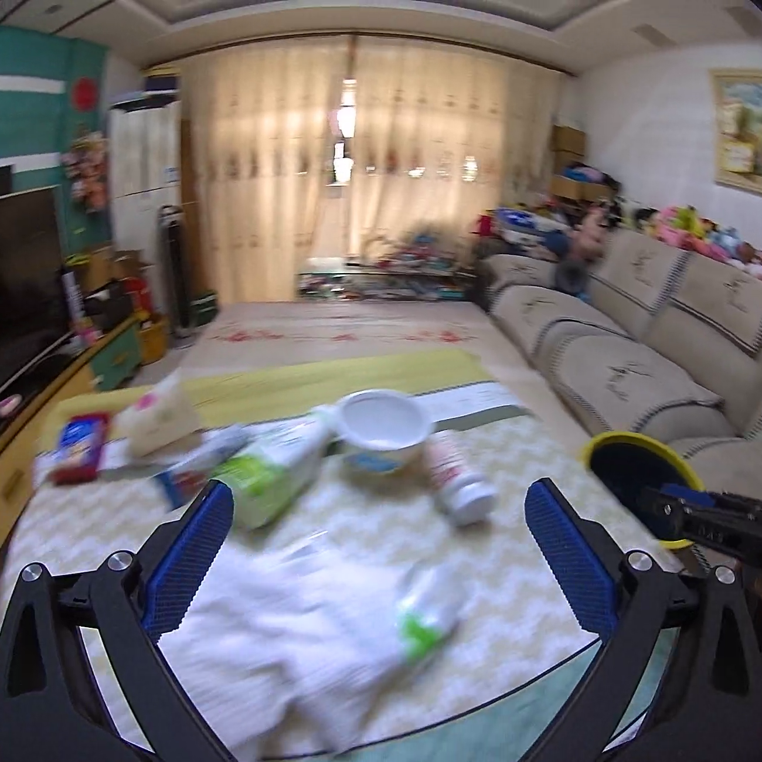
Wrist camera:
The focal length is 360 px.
(1) Is the white bottle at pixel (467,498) thinner than 0.09 m across? True or false?
Solution: True.
(2) So if the white bottle at pixel (467,498) were to go to where the white bowl at pixel (383,427) is, what's that move in the camera's left/right, up/down and forward/back? (Unit: m)
Solution: left: 0.069, up: 0.053 and forward: 0.075
